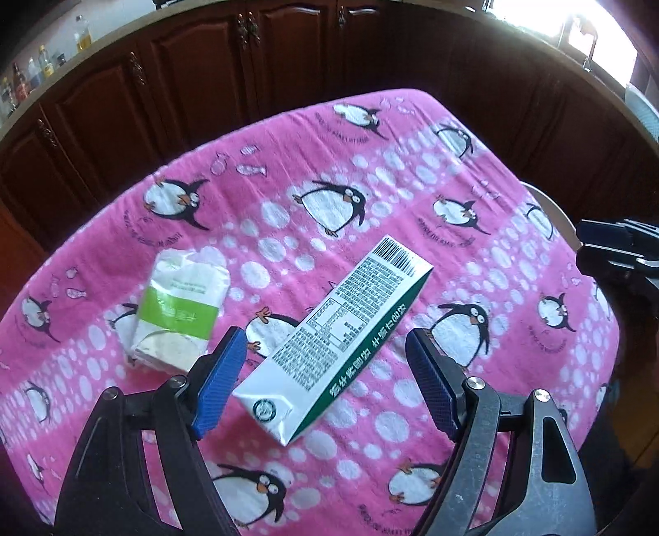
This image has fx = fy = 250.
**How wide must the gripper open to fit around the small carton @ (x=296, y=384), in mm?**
36

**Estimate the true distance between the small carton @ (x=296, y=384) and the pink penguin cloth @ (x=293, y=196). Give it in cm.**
14.8

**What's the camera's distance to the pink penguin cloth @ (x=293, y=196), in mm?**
201

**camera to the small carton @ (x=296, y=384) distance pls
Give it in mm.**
101

